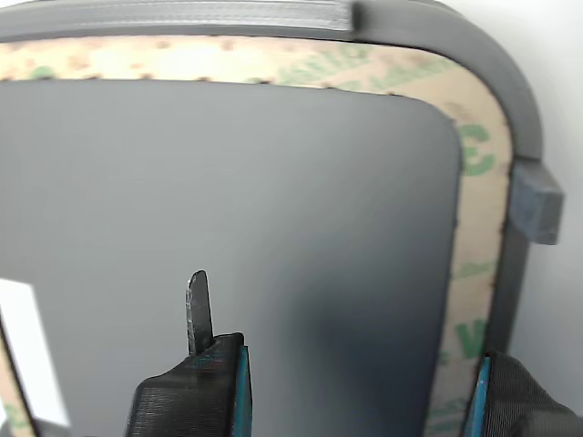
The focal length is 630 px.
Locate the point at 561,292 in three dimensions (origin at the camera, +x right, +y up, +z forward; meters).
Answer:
(0.092, -0.021, 0.205)

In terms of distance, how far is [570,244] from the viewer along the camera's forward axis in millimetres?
196

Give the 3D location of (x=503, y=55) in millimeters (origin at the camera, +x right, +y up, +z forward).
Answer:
(44, 39, 125)

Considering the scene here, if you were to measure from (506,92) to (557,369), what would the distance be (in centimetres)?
13.3

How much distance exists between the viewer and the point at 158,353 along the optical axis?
0.18 metres

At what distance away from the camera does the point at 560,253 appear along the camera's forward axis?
0.20 meters

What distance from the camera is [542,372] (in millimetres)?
220

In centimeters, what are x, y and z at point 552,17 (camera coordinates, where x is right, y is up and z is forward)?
(7.6, 6.5, 16.4)

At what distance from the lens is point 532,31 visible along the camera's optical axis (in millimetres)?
167

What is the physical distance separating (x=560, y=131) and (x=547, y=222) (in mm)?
70

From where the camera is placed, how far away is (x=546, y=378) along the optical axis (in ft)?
0.73

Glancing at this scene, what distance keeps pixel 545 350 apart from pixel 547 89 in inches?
3.90

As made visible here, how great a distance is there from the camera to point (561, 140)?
0.18 metres

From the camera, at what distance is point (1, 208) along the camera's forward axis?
6.57 inches

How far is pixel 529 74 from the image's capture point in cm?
17.4
